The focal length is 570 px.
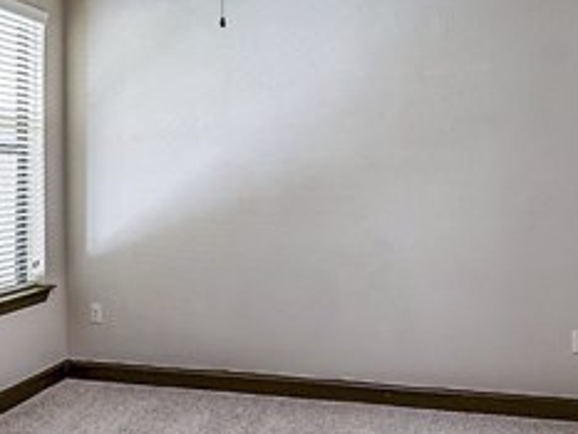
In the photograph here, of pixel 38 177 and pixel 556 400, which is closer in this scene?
pixel 556 400

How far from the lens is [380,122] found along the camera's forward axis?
2.99 m

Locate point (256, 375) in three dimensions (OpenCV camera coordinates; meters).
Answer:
(-0.14, 0.88, 3.36)

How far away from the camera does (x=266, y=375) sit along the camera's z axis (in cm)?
334

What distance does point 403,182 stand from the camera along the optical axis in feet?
9.80

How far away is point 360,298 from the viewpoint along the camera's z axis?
313 cm

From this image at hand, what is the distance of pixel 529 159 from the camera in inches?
108

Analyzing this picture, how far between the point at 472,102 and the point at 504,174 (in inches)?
16.2

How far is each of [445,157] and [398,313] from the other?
882 millimetres

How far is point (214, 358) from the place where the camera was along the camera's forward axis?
3452 millimetres

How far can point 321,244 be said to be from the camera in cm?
318

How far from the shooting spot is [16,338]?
336 centimetres

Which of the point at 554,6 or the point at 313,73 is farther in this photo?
the point at 313,73

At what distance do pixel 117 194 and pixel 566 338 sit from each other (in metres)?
2.65

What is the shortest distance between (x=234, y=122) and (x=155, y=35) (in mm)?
717

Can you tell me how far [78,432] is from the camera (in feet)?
9.81

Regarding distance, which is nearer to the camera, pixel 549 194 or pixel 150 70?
pixel 549 194

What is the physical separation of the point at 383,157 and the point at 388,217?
0.32 meters

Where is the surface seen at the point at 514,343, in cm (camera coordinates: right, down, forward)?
(119, 65, 285)

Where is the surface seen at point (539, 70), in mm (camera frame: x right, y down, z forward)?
(1292, -750, 2677)

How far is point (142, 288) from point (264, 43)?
1617 millimetres
